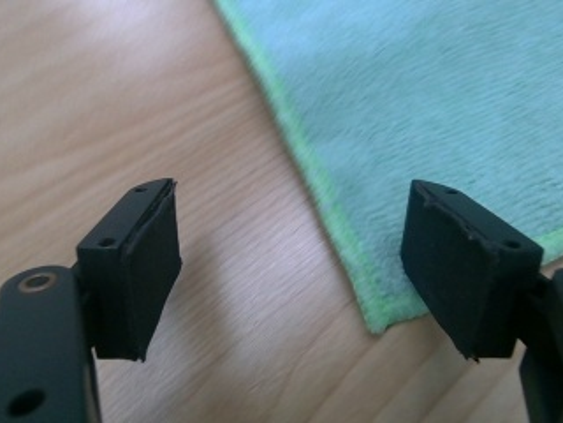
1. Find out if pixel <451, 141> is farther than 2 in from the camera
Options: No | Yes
Yes
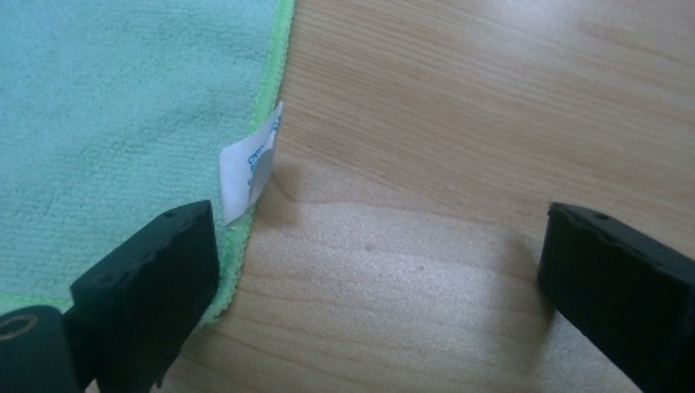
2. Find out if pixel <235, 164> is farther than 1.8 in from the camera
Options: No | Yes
Yes
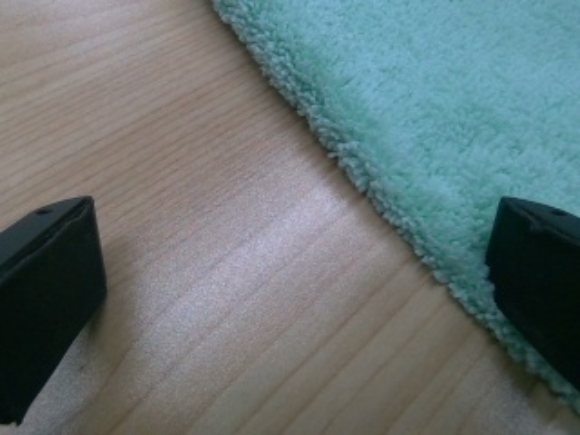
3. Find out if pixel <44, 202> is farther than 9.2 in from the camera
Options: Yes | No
No
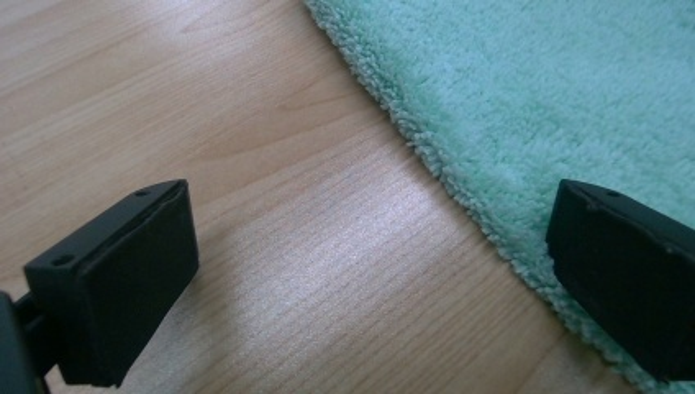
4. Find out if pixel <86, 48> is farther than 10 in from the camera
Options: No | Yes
No
